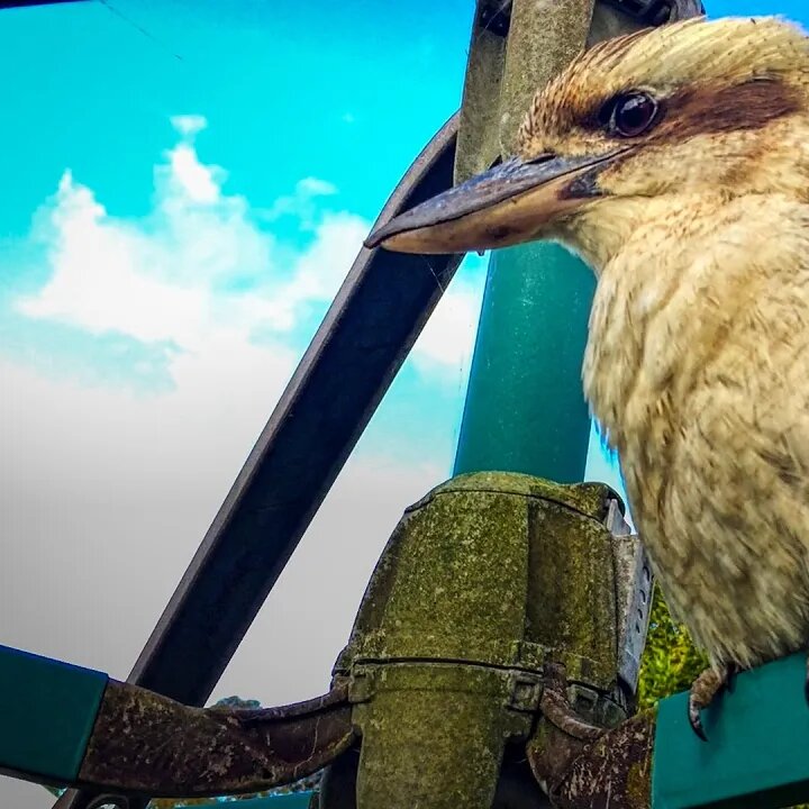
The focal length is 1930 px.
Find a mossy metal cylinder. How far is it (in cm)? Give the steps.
Pixel: (479, 634)
Endpoints: (375, 807), (576, 484)
Span in pixels = √((576 - 375)² + (807 - 484)²) = 380 px
Physical span ≈ 14.9 cm
Depth = focal length · physical span / span in pixels = 1930 · 14.9 / 380 = 75.7 cm
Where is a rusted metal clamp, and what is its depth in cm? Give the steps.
Pixel: (206, 744)
Endpoints: (85, 756), (355, 733)
Span in pixels = √((355 - 85)² + (756 - 733)²) = 271 px
Physical span ≈ 10.2 cm
Depth = focal length · physical span / span in pixels = 1930 · 10.2 / 271 = 72.6 cm
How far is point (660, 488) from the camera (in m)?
0.602
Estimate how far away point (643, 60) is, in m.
0.680
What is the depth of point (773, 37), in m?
0.702
